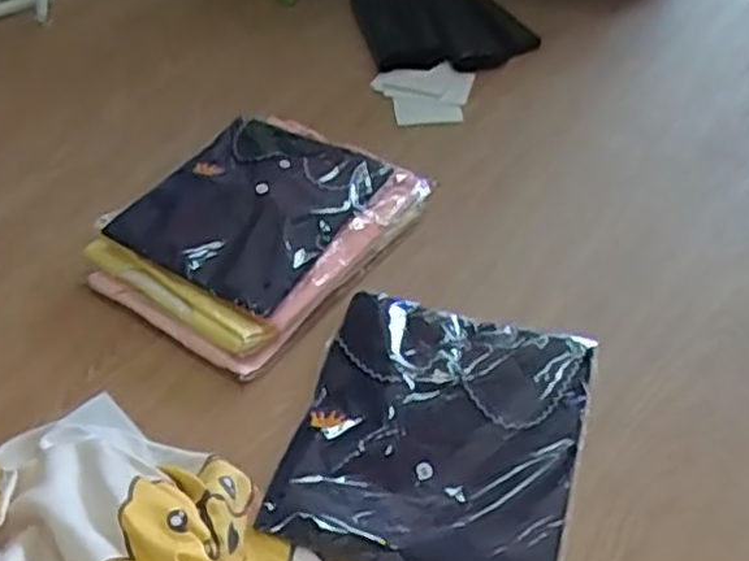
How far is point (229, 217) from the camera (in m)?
0.837
